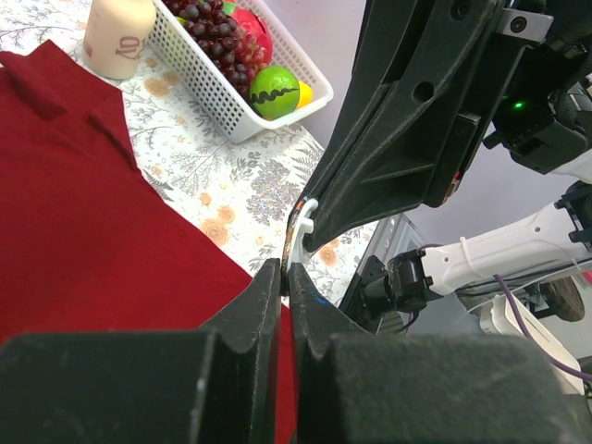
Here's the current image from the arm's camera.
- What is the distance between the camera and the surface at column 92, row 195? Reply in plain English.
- The surface at column 92, row 195 sits about 0.445 m away.
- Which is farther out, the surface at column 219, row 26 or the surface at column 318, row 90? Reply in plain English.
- The surface at column 318, row 90 is the farther one.
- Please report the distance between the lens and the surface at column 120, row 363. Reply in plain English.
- Depth: 0.032 m.
